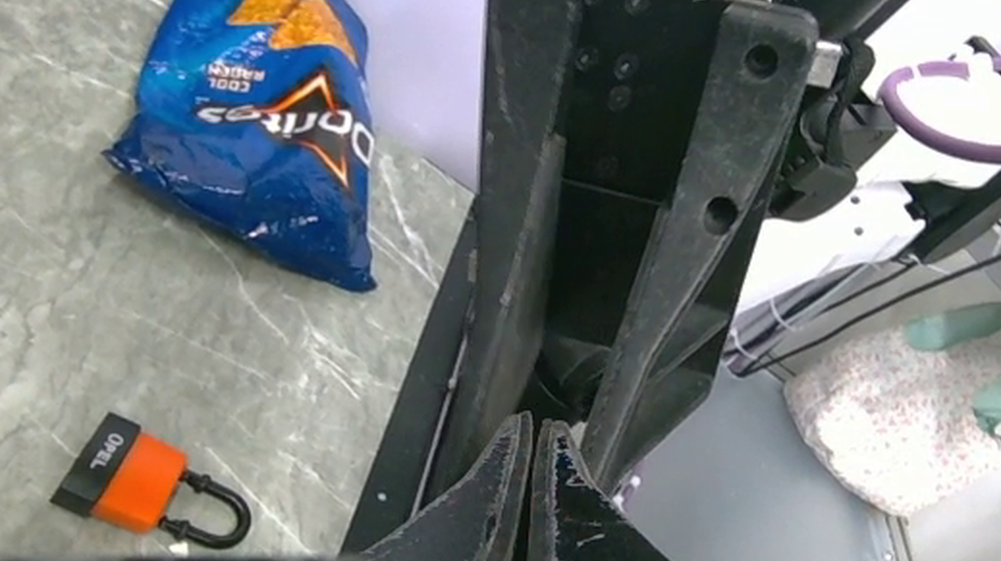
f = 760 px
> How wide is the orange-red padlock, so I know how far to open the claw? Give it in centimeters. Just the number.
4
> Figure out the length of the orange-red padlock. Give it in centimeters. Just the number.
8
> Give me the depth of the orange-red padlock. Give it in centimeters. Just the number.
34
